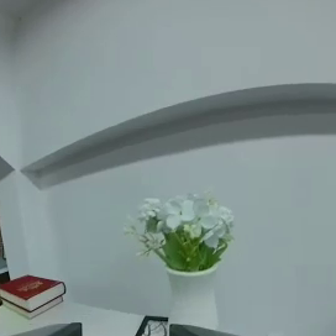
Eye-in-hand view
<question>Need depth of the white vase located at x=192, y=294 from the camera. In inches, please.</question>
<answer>8.8</answer>
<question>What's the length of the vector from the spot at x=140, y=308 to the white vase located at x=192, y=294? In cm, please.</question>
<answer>89.0</answer>
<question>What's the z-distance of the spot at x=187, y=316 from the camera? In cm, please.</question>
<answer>21.7</answer>
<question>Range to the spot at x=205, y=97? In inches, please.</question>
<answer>30.5</answer>
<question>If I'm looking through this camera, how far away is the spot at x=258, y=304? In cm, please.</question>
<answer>69.7</answer>
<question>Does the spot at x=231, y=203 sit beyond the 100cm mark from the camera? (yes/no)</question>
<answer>no</answer>
